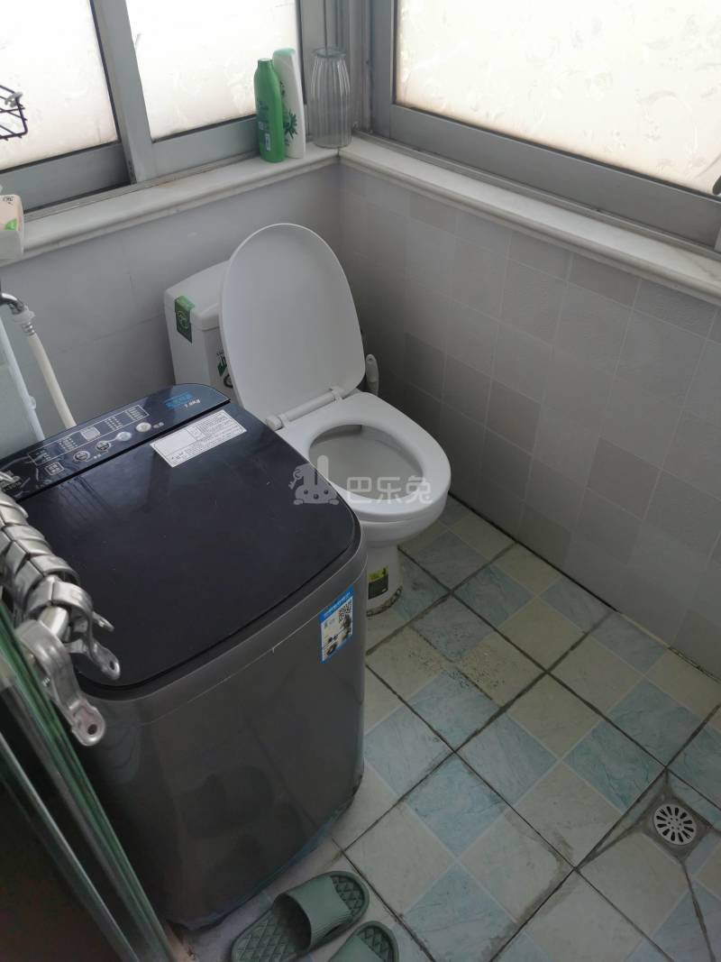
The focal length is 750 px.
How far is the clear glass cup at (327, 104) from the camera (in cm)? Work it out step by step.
Opposite edges: (330, 48), (329, 148)
Real span ≈ 23.9 cm
Span in the image = √((330 - 329)² + (148 - 48)²) = 100 px
Distance from the camera = focal length × real span / span in the image = 750 × 23.9 / 100 = 179.2 cm
